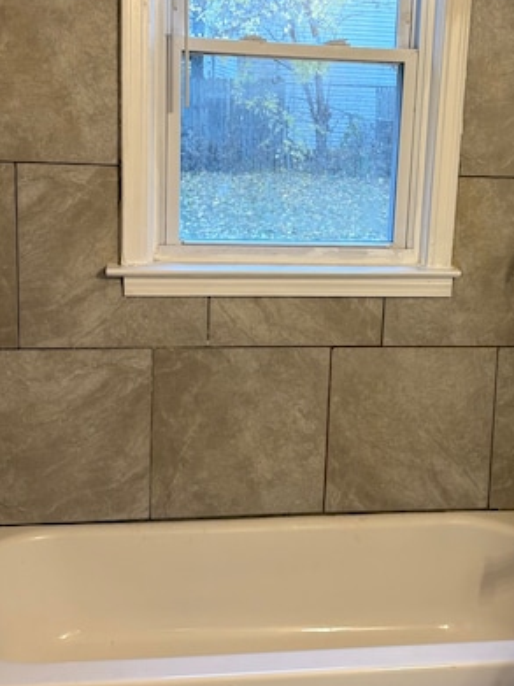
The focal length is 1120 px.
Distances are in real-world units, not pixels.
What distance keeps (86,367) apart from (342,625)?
933mm

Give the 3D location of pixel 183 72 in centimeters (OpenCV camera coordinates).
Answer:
(-18, -64, 266)

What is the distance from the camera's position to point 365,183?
111 inches

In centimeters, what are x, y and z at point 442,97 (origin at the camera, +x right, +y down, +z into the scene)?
(45, -60, 267)

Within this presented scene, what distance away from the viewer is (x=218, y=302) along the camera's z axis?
2.75 meters

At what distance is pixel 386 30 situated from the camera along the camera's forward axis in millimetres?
2713

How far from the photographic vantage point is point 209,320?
276 cm

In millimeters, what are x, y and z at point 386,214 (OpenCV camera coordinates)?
(334, -329, 2845)

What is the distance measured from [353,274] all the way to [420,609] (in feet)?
2.95

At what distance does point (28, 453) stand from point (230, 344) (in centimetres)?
55

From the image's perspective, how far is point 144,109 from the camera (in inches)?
103

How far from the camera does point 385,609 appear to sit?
2.93 m

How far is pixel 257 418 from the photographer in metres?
2.84

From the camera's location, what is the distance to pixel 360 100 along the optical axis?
2.75 metres

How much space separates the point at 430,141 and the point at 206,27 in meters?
0.61

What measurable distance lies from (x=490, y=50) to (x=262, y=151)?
2.01 ft

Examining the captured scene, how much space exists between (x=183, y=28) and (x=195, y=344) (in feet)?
2.49

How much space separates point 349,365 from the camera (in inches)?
111
